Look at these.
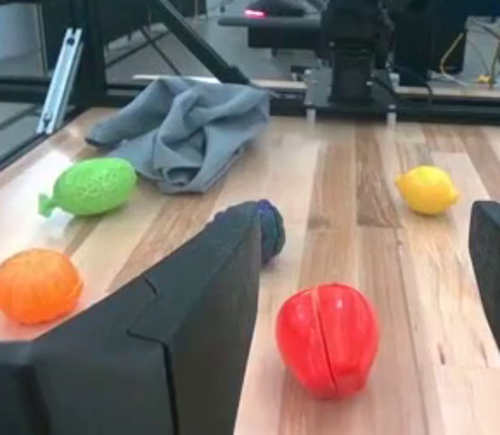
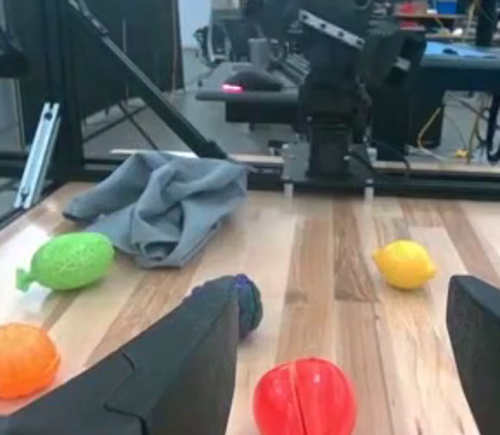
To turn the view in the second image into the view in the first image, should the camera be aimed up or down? down
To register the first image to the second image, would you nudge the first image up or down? down
